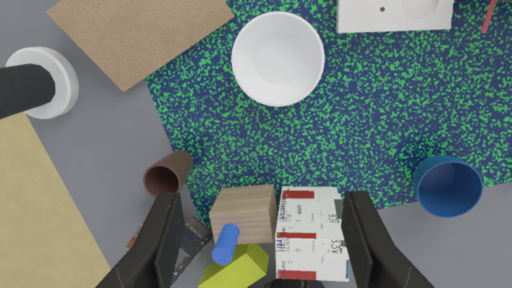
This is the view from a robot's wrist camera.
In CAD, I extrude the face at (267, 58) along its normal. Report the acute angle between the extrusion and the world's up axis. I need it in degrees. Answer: about 0°
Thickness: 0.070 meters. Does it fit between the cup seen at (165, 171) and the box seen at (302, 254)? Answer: yes
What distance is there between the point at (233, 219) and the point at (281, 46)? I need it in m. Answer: about 0.208 meters
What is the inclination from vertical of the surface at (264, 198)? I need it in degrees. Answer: about 0°
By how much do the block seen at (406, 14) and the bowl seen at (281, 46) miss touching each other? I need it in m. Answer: about 0.020 meters
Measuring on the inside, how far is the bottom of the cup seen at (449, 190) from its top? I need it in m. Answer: about 0.047 meters
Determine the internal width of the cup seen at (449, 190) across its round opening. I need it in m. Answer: about 0.065 meters
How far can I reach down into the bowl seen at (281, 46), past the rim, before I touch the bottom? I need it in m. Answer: about 0.024 meters
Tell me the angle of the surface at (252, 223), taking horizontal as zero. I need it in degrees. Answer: about 0°
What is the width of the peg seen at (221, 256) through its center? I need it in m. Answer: about 0.022 meters
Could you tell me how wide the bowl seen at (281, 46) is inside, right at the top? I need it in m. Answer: about 0.097 meters
